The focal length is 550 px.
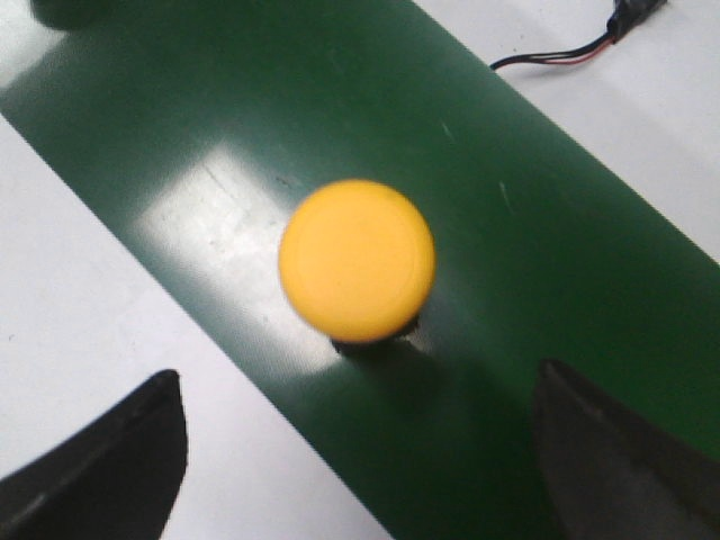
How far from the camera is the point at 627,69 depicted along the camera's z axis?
28.8 centimetres

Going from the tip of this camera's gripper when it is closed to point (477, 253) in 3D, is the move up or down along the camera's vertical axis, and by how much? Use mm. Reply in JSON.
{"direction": "up", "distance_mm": 33}

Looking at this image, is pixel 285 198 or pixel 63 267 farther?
pixel 63 267

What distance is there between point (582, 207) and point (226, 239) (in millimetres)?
132

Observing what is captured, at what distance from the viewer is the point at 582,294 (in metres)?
0.20

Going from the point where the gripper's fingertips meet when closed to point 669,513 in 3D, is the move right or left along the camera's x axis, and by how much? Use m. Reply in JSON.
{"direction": "right", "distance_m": 0.036}

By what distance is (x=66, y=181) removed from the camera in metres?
0.22

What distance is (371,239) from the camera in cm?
11.0

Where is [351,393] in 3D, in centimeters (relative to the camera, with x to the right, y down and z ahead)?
(-0.2, 4.8, 19.7)

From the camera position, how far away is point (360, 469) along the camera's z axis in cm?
19.2

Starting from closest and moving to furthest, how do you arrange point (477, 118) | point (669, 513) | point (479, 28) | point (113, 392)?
1. point (669, 513)
2. point (477, 118)
3. point (113, 392)
4. point (479, 28)

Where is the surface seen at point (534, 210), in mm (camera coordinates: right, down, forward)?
(66, -17, 205)

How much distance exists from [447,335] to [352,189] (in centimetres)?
10.1

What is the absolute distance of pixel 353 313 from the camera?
0.11m

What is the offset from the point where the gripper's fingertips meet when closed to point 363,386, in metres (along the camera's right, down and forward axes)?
(0.000, 0.014, 0.081)

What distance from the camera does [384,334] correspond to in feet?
0.36

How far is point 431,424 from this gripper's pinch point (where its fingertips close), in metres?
0.09

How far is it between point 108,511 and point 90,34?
207mm

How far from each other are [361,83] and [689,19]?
0.20 meters

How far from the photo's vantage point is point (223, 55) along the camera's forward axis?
0.731 ft

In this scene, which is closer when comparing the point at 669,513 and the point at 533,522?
the point at 669,513

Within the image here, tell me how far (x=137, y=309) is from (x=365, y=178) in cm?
14.1

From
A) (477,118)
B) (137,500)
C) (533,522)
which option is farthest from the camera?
(477,118)

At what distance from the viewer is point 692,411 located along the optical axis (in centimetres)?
19.1

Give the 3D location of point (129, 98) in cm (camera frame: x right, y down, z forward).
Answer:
(-9.0, -6.3, 22.1)
